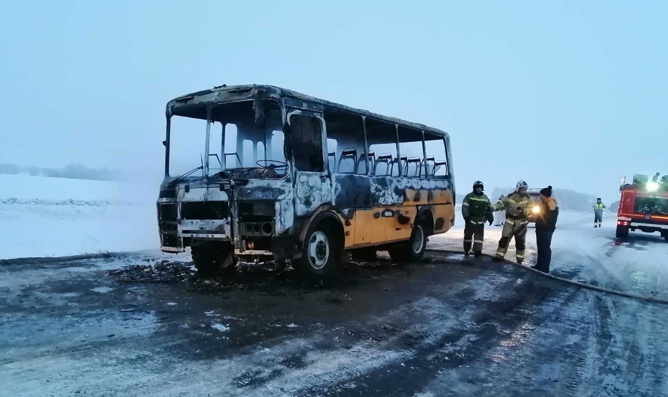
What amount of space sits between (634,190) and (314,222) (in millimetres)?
17371

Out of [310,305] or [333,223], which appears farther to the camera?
[333,223]

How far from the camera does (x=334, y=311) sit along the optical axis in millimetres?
5766

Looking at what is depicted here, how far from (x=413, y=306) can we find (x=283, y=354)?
2.52 metres

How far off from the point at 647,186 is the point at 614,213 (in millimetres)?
53907

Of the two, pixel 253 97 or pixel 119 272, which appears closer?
pixel 253 97

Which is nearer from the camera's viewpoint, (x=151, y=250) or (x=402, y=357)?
(x=402, y=357)

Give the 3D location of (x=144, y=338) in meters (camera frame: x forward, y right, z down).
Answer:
(4.50, -1.78, 1.31)

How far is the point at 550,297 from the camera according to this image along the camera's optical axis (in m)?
7.31

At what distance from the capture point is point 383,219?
8906 millimetres

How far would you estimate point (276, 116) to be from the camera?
22.2 ft

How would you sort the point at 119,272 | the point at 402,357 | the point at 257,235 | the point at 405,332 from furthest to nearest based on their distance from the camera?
1. the point at 119,272
2. the point at 257,235
3. the point at 405,332
4. the point at 402,357

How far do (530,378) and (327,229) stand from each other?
4072 mm

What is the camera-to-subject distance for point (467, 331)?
210 inches

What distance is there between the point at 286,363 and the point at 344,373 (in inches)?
19.9

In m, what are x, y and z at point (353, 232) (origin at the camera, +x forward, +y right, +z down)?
(7.96, 0.32, 0.57)

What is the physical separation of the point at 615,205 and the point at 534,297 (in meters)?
75.0

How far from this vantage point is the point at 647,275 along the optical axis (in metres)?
9.76

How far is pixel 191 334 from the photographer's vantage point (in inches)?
183

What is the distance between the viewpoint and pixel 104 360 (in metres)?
3.88

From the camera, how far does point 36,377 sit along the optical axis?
3.48 meters

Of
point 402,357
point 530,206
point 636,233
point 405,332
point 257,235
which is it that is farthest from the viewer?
point 636,233

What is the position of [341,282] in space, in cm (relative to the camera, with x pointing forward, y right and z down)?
(758, 11, 133)
